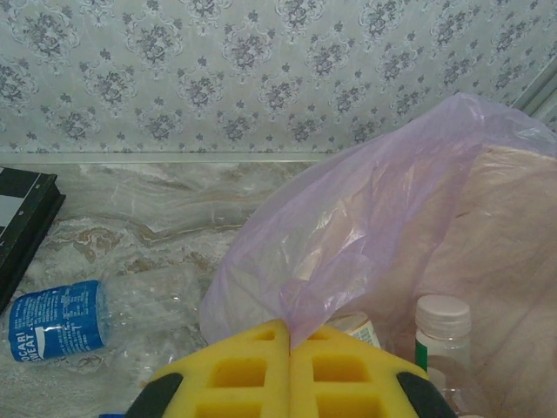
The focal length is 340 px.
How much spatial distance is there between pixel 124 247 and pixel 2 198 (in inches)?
5.48

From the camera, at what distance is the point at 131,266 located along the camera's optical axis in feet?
1.338

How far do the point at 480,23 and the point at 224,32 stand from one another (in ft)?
1.231

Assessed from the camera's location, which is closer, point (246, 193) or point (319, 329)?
point (319, 329)

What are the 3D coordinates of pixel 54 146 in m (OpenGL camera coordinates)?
(-0.336, 0.092, -0.497)

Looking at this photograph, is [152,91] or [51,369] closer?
[51,369]

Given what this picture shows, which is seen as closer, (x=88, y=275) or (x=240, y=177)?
(x=88, y=275)

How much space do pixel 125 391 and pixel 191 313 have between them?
9.6 centimetres

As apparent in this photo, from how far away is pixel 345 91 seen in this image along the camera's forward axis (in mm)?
538

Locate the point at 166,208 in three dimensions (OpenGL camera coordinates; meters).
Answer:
(-0.159, 0.001, -0.468)

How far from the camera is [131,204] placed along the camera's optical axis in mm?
461

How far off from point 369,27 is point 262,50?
0.150 m

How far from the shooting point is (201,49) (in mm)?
435

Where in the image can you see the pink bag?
(366,218)

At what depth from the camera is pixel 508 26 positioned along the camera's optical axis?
509 mm

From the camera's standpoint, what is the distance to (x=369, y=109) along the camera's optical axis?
58.0cm

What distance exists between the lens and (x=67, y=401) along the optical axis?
0.316 meters

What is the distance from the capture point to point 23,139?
477 millimetres
